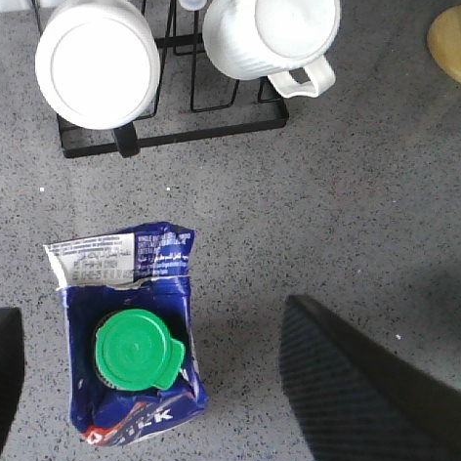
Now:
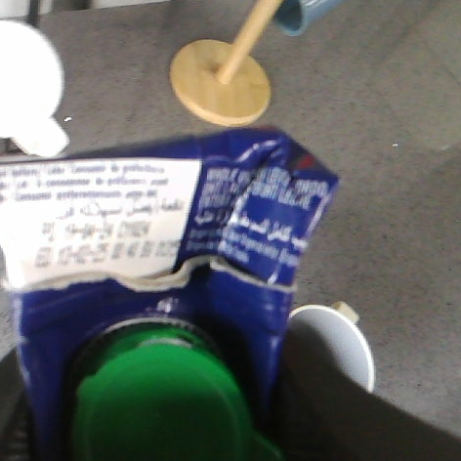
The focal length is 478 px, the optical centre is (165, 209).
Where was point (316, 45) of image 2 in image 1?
out of view
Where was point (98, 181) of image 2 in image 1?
moved
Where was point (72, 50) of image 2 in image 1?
hidden
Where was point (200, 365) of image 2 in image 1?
moved
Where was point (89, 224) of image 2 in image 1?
moved
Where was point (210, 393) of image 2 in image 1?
moved
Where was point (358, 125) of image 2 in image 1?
out of view
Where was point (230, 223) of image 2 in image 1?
moved
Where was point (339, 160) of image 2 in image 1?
out of view
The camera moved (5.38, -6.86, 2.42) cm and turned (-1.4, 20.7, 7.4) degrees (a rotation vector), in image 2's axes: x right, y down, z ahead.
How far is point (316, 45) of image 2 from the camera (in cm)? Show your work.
Match in image 1: out of view, so can't triangulate
Depth by eye ≈ 70.6 cm
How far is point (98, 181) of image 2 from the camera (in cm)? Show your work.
Match in image 1: it moved, so can't triangulate
Depth by eye ≈ 7.0 cm
